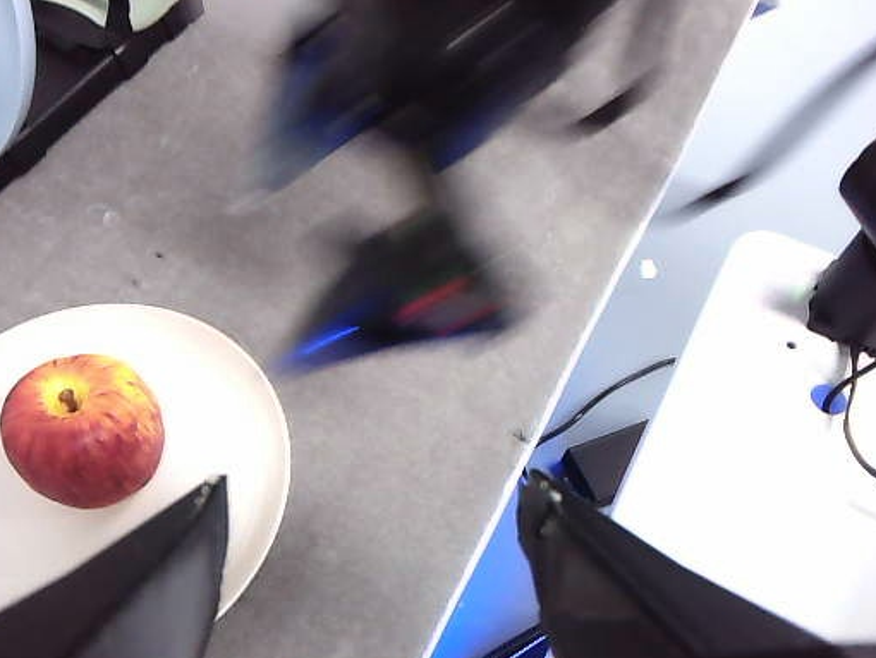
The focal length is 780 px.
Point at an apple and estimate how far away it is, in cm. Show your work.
Location: (83, 435)
Edge pixels: (48, 361), (118, 501)
Span in the image = √((118 - 48)² + (501 - 361)²) = 157 px
True span ≈ 7.4 cm
Depth = focal length · true span / span in the image = 780 · 7.4 / 157 = 36.8 cm
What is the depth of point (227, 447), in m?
0.416
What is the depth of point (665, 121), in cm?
56.2
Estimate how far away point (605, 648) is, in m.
0.098
